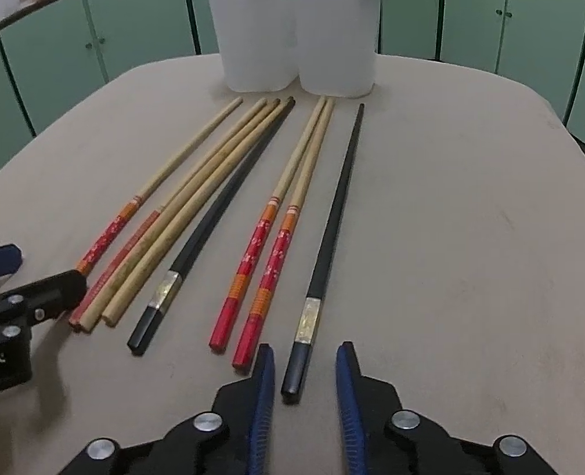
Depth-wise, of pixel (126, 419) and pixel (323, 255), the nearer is pixel (126, 419).
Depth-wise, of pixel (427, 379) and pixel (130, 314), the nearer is pixel (427, 379).
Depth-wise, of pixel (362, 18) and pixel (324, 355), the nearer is pixel (324, 355).
